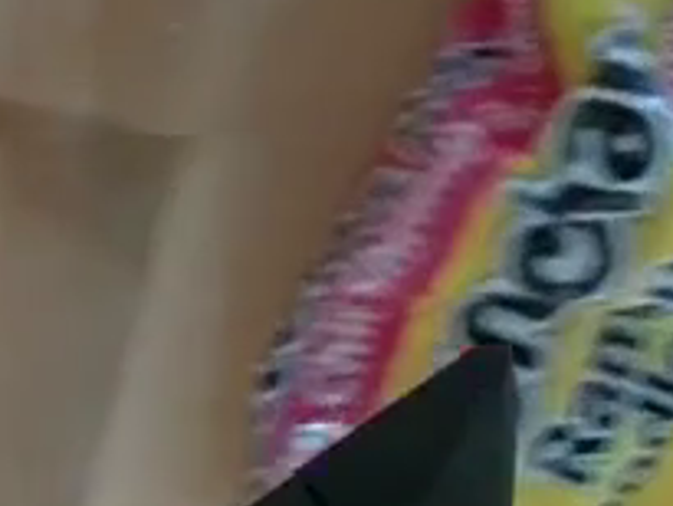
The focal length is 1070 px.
depth of the spot at [313, 11] relative to the spot at [615, 106], how much more

By about 27 mm.

What's the as-the-crow-flies distance from the spot at [313, 11] to the spot at [136, 90]?

The distance is about 24 mm.

In terms of distance to the camera, which is greater: the spot at [172, 418] or the spot at [582, 382]?

Probably the spot at [172, 418].

Would you say the spot at [136, 90] sits under 200 mm away from the camera? True or false?

True

Compute the depth of the spot at [343, 73] in camera coordinates.

The camera is 146 mm from the spot at [343, 73].

